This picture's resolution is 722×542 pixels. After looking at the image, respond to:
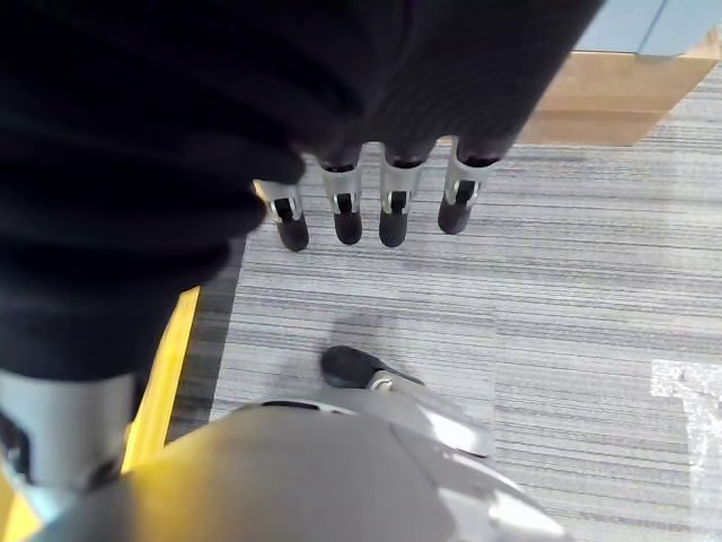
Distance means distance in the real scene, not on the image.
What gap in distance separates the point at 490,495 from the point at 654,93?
0.634 m

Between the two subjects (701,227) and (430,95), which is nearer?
(430,95)

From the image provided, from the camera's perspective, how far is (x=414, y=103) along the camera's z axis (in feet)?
0.250

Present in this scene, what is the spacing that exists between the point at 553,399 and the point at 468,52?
1.920 feet

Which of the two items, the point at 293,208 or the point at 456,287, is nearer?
the point at 293,208

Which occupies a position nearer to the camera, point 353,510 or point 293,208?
point 353,510

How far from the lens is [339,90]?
0.064 metres

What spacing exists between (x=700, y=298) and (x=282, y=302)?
65.4 cm

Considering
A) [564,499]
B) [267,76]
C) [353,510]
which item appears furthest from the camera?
[564,499]

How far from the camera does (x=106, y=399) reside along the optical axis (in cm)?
6.7

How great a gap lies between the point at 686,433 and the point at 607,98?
19.72 inches

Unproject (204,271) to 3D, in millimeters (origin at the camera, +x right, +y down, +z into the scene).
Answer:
(-28, -3, 72)

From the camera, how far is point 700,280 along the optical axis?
1.787 ft

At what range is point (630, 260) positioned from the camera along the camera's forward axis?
0.565 m

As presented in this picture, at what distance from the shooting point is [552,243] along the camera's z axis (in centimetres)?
58.2

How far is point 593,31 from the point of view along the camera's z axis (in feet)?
1.421

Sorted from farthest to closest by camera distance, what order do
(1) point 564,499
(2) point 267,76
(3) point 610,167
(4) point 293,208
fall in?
1. (3) point 610,167
2. (1) point 564,499
3. (4) point 293,208
4. (2) point 267,76

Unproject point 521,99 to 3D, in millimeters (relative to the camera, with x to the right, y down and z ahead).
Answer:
(39, -42, 78)

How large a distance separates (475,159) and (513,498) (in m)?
0.167

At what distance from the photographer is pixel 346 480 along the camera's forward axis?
0.335 feet

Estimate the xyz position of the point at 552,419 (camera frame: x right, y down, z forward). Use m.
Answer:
(0.306, 0.193, 0.523)

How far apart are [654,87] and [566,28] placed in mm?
632

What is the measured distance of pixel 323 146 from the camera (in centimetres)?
7.7
